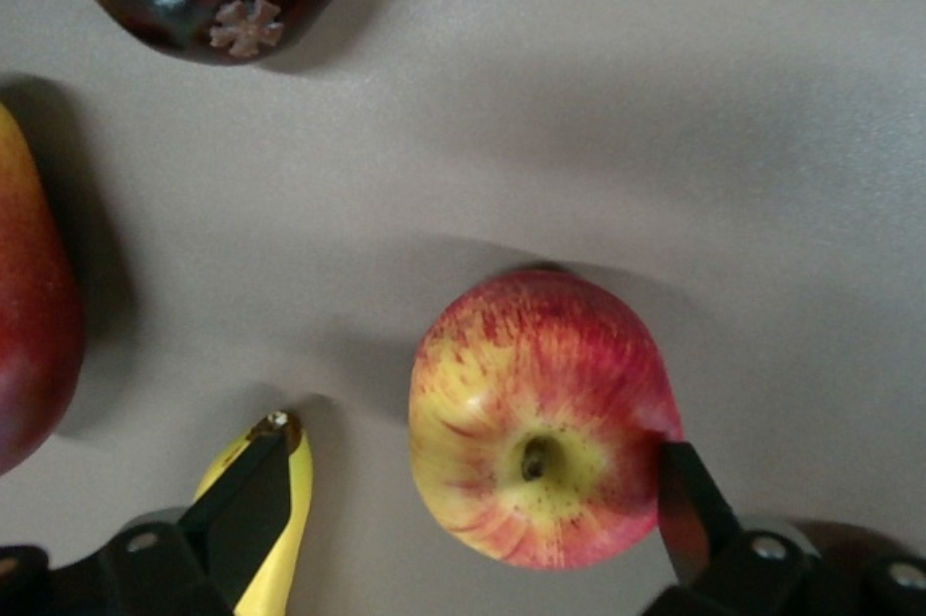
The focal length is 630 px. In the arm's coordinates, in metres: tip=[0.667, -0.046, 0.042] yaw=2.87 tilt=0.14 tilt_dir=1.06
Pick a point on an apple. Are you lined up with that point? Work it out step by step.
Apple: pixel (539, 439)
Where the gripper would land: (472, 472)
Offset right in the picture ≈ 0.018 m
Offset up in the picture ≈ 0.017 m
Picture right, in the arm's axes = (cos(yaw), sin(yaw)) = (cos(2.87), sin(2.87)) = (-0.963, 0.268)
Picture up, in the arm's axes = (-sin(yaw), cos(yaw)) = (-0.268, -0.963)
Move = offset right × picture right + offset up × picture up = 0.018 × (-0.963, 0.268) + 0.017 × (-0.268, -0.963) = (-0.022, -0.012) m
New position = tip + move = (0.667, -0.046) + (-0.022, -0.012) = (0.645, -0.058) m
Length of the move = √((-0.022)² + (-0.012)²) = 0.025 m
Lined up (within 0.02 m)? 0.025 ≥ 0.02, so no
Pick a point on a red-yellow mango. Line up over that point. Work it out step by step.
Red-yellow mango: pixel (20, 324)
Where the gripper would land: (472, 472)
Offset right in the picture ≈ -0.122 m
Offset up in the picture ≈ 0.039 m
Picture right, in the arm's axes = (cos(yaw), sin(yaw)) = (cos(2.87), sin(2.87)) = (-0.963, 0.268)
Picture up, in the arm's axes = (-sin(yaw), cos(yaw)) = (-0.268, -0.963)
Move = offset right × picture right + offset up × picture up = -0.122 × (-0.963, 0.268) + 0.039 × (-0.268, -0.963) = (0.107, -0.070) m
New position = tip + move = (0.667, -0.046) + (0.107, -0.070) = (0.774, -0.116) m
Length of the move = √(0.107² + (-0.070)²) = 0.128 m
Already lined up (within 0.02 m)? 0.128 ≥ 0.02, so no
